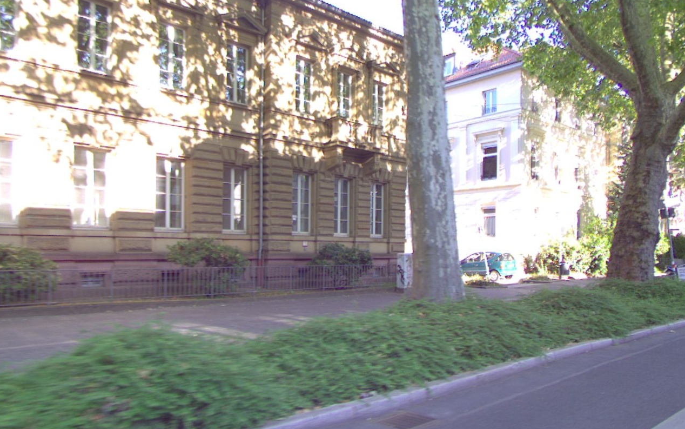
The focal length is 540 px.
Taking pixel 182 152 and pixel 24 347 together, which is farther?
pixel 182 152

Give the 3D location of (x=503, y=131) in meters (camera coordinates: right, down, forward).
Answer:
(10.14, -4.99, 35.64)

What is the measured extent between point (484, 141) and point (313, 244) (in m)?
19.4

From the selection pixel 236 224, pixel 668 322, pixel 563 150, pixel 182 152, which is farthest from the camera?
pixel 563 150

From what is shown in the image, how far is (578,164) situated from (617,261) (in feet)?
90.4

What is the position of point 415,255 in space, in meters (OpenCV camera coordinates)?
(1.23, 0.69, 9.33)

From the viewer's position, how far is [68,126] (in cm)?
1435

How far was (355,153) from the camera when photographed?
22.0 metres

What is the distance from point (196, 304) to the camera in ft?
42.2

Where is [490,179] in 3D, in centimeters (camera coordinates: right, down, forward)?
(924, -204, 3509)

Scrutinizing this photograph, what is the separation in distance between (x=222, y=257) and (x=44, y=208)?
194 inches

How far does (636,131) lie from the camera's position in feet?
52.5

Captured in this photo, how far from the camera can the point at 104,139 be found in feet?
49.5

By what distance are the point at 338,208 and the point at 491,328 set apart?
1426cm

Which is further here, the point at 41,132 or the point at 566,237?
the point at 566,237

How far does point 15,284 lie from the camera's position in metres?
10.5

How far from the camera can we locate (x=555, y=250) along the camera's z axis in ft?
103

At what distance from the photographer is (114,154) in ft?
50.6

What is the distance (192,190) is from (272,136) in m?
3.55

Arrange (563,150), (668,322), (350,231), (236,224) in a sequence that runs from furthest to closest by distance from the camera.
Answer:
(563,150), (350,231), (236,224), (668,322)

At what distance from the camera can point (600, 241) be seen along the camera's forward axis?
31778 millimetres

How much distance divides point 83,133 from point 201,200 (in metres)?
4.16
